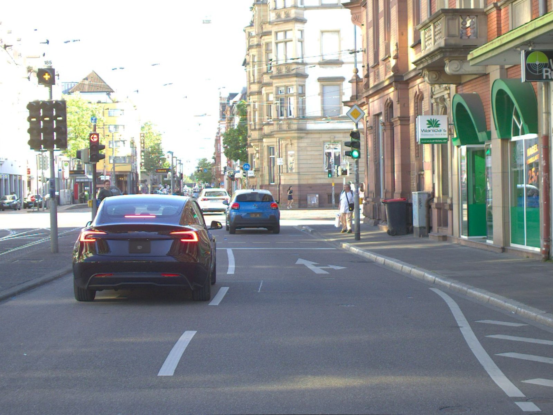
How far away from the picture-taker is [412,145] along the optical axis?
3632 cm

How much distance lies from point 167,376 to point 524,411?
303 centimetres

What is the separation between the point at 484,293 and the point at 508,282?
67.9 inches

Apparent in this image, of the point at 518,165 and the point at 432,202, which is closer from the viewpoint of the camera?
the point at 518,165

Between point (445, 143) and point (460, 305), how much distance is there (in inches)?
553

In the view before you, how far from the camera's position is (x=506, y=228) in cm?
2542

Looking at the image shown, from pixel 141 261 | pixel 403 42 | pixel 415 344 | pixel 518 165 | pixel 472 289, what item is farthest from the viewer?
pixel 403 42

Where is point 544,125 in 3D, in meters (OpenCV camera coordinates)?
(5.12, -1.56, 22.51)

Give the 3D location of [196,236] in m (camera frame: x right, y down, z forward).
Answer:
(-1.02, 0.37, 15.23)

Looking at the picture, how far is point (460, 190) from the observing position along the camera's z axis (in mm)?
30334

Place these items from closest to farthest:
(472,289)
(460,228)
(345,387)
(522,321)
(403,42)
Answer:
1. (345,387)
2. (522,321)
3. (472,289)
4. (460,228)
5. (403,42)

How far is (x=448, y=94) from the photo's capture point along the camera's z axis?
31.7 metres

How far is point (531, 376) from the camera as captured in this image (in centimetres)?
971

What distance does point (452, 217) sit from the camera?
31.9 meters

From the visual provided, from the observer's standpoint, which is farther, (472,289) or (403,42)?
(403,42)

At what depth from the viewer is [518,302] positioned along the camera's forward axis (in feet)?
50.4

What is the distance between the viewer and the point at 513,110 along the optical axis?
2447 centimetres

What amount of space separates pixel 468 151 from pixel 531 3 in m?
6.03

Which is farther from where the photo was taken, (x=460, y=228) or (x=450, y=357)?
(x=460, y=228)

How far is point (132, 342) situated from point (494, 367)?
3.70m

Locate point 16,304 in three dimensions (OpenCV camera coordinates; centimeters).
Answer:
(-346, 128, 1583)

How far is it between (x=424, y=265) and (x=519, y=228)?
3.59 metres

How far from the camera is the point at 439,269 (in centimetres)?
2102
